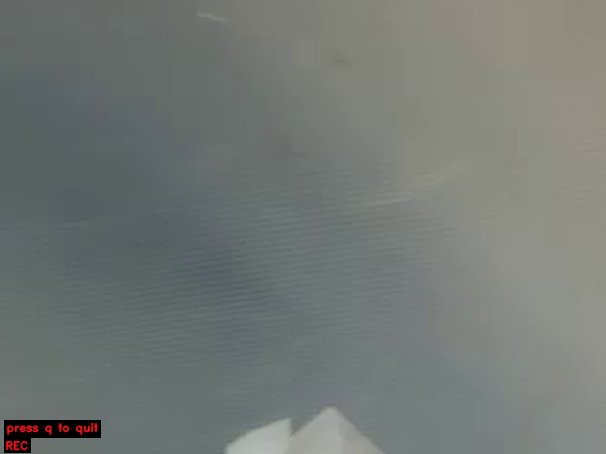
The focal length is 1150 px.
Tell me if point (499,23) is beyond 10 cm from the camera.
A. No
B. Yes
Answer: B
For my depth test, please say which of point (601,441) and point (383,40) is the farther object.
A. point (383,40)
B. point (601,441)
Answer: B
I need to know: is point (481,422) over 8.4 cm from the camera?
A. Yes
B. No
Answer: A
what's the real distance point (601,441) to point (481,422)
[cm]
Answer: 1.9 cm
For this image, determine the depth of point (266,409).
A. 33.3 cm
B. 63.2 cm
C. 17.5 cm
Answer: C
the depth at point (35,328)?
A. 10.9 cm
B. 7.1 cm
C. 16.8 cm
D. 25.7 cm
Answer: C
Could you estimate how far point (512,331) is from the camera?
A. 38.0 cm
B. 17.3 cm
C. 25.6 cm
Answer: B
